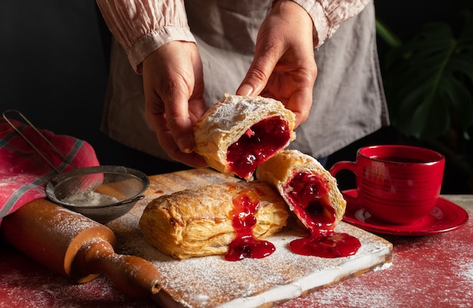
Find the distance between the red cup and the camera. Measure in centimeters. Roughly is fine. approx. 87 cm
Find the distance between the baked pastry loaf seen at x=208, y=217 and the camera. Measure in centimeters. Roughly is fine. approx. 83 cm
Find the distance between the red saucer and the camera. Measure in centimeters. Roughly is fine. approx. 89 cm
Find the distance between the metal sieve and the camera. Measure in centimeters. Roughly is fine. approx. 99 cm
Find the distance between point x=285, y=199 and the camera. Measure in centimeters. Roughly is fine. approx. 88 cm
Find the distance between point x=355, y=39 and the camera. Measure in centimeters. Roughly is fine. approx. 123 cm
Range to point x=288, y=220 in centimeters? Roughly is fine. approx. 91 cm
